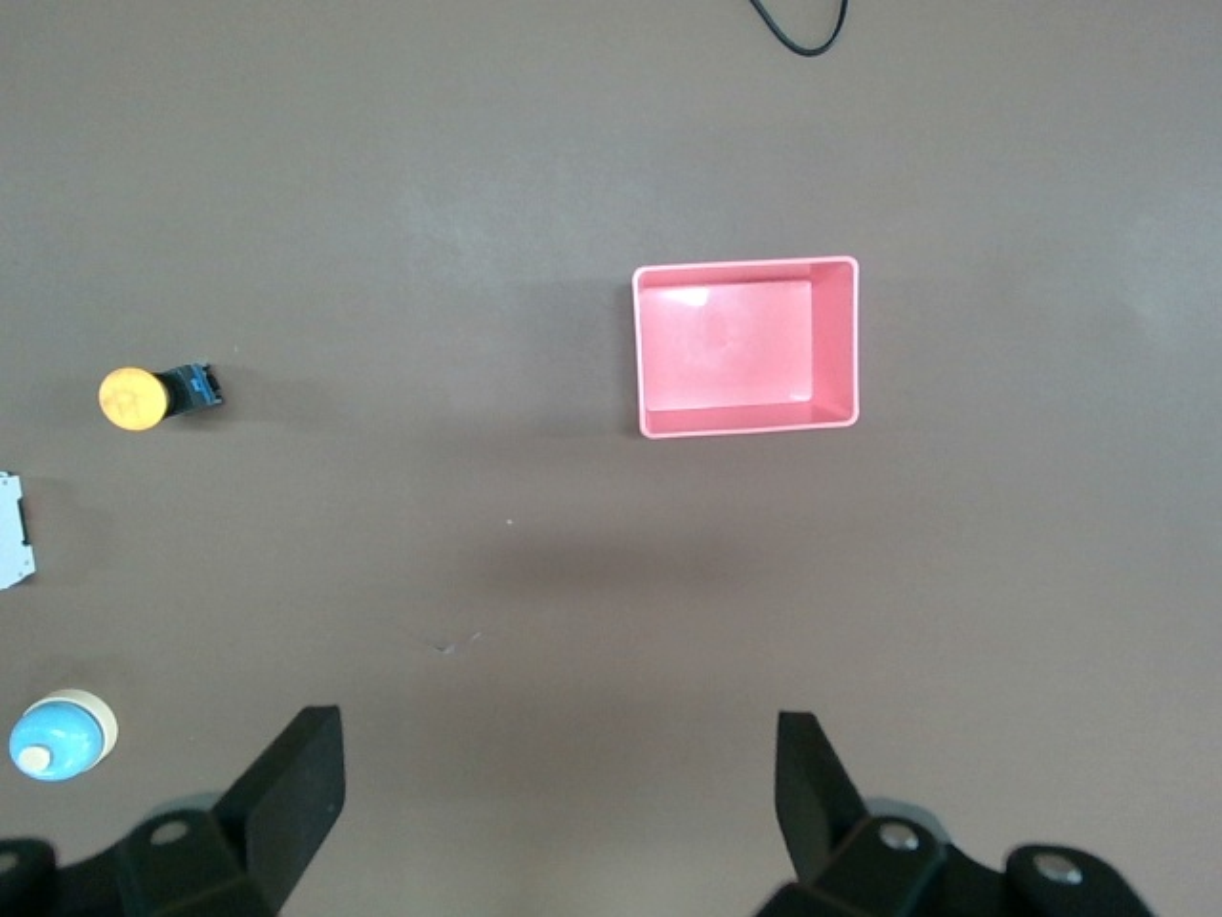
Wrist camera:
**If the photo were rotated 180 degrees, which side would the yellow button at pixel [134, 400] end up on, left or right?**
Right

**If this photo were printed mirror-reversed across a two-page spread, which page would the yellow button at pixel [134, 400] be on, left or right?**
Right

